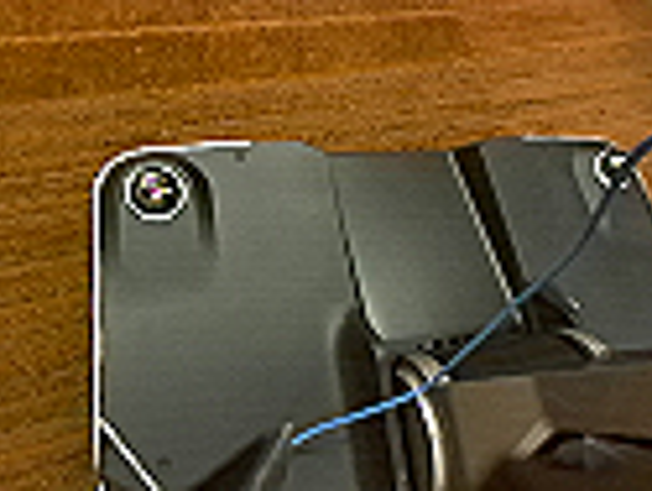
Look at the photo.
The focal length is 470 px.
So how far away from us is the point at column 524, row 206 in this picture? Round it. The camera is 0.54 m from the point at column 524, row 206.
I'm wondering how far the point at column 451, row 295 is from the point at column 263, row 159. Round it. approx 0.25 m
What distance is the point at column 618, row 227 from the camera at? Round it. It's about 0.56 m away.
